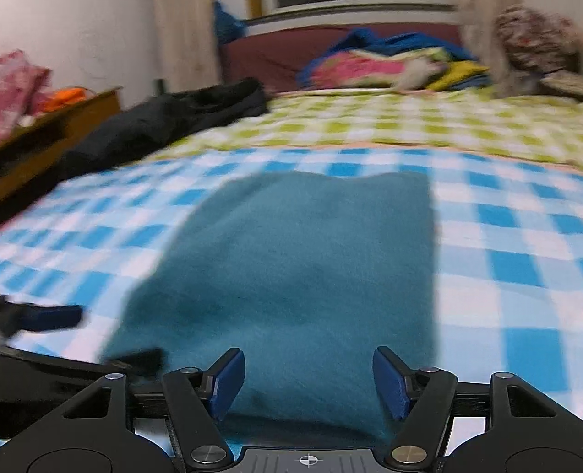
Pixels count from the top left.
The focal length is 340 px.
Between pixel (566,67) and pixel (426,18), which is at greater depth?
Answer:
Probably pixel (426,18).
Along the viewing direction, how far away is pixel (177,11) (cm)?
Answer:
Roughly 190 cm from the viewpoint.
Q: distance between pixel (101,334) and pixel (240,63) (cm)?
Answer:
Close to 225 cm.
